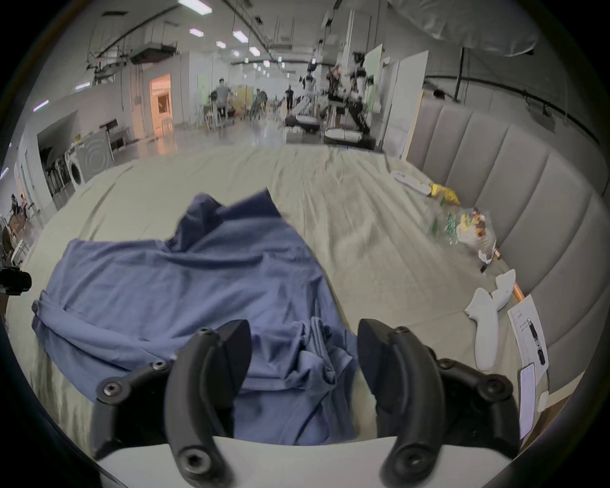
Query: Report the point-to-point distance between the spot at (347, 379) and the spot at (179, 111). In inches, please. Return JSON.
Result: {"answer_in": 300.8}
Query: Find the depth of the spot at (179, 111). In inches, please. Return JSON.
Result: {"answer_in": 162.8}
Query: what depth is the spot at (317, 281) at
In inches, please. Return JSON.
Result: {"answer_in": 8.6}
Query: Distance of the spot at (331, 398) relative to the spot at (278, 362)? In inches, please. Return JSON.
Result: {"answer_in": 2.5}
Query: Between the spot at (398, 357) and the spot at (237, 157), what's closest to the camera? Return JSON.
Result: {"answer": "spot at (398, 357)"}
Query: Say whether the spot at (347, 379) is located less than 3.1 in from the camera that shot this. Return JSON.
Result: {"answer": false}
